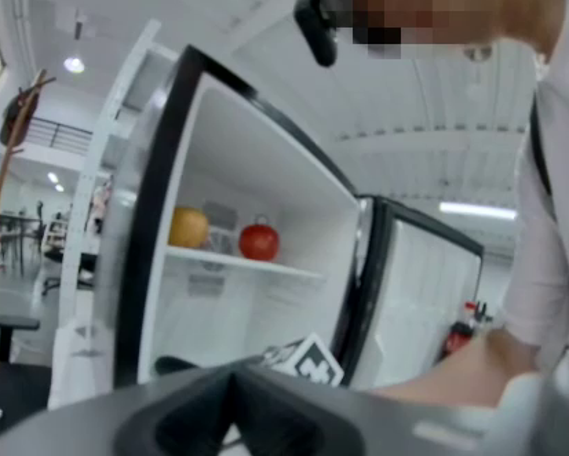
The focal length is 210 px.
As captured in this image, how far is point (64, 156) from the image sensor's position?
334.6cm

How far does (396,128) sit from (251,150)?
9.215 feet

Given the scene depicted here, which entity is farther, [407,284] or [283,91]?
[283,91]

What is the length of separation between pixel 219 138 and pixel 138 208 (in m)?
0.163

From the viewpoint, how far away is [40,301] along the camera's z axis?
0.975 m

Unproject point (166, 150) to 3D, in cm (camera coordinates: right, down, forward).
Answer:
(-8.4, -6.1, 13.6)

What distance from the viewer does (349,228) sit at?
0.437 m

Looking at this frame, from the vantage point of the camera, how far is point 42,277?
48.48 inches

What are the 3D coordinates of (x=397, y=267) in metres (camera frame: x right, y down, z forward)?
(0.234, 0.075, 0.416)

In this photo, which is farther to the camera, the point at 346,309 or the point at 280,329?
the point at 280,329

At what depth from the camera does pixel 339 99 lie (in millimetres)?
2195

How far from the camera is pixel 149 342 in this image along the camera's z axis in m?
0.125

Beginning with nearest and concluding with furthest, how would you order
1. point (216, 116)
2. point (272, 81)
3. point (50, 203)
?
point (216, 116) < point (272, 81) < point (50, 203)

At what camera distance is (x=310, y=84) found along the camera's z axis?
6.719 ft

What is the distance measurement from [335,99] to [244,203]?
230.7 centimetres

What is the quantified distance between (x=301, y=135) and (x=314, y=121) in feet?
8.382

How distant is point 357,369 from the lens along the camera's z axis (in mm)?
370

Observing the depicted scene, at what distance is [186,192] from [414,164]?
3.484m

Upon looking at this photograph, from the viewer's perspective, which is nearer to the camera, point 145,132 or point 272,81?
point 145,132

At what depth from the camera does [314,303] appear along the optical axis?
43.2 cm

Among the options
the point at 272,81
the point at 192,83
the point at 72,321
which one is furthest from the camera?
the point at 272,81

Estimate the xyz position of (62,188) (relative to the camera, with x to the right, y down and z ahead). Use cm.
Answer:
(-484.3, -117.8, 303.4)

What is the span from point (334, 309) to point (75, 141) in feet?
21.866
